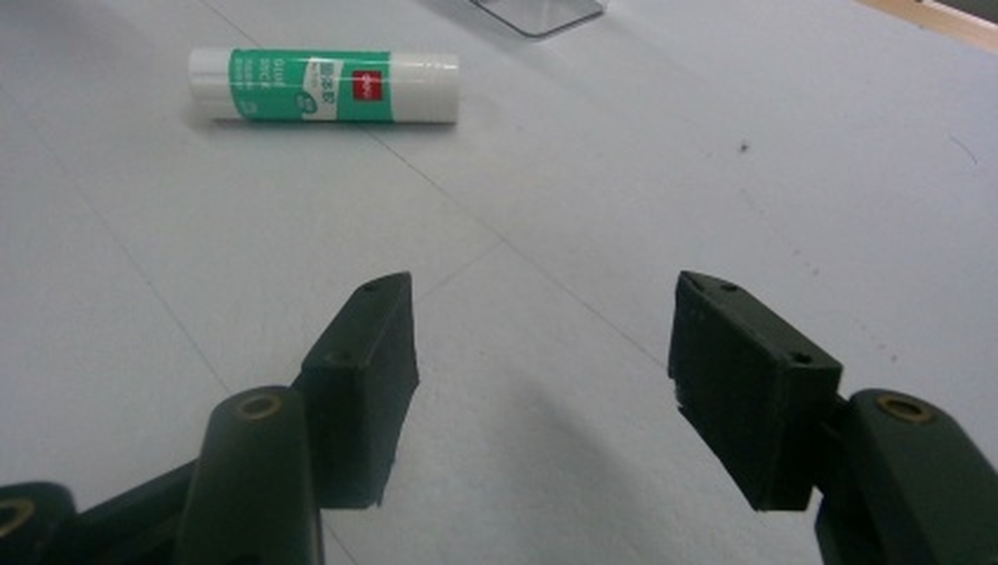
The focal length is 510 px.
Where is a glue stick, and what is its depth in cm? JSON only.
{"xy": [250, 83], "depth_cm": 18.2}
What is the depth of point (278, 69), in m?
0.182
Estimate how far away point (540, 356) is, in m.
0.149
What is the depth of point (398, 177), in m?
0.188
